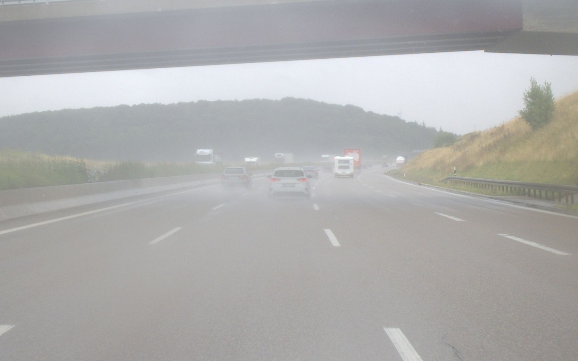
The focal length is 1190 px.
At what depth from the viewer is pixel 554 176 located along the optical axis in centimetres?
6701

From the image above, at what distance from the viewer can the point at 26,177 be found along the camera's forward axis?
110ft

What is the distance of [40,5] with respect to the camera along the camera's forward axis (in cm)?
4620

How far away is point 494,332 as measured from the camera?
10787 mm

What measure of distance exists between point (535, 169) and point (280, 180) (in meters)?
30.9

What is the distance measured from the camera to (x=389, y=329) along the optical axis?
36.3ft

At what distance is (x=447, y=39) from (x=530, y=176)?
1059 inches

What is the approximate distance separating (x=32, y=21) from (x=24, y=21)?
645 mm

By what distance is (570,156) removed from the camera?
69.0 meters

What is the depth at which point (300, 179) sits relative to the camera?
1935 inches

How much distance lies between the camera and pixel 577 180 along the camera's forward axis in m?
59.6

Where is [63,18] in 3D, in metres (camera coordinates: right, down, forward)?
(-8.74, -6.24, 46.10)

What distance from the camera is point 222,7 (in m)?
45.9

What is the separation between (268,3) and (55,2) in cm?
839

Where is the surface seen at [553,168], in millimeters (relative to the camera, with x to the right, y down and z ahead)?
(15510, -697, 69769)

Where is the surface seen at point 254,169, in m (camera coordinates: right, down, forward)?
(-2.04, -0.61, 70.42)
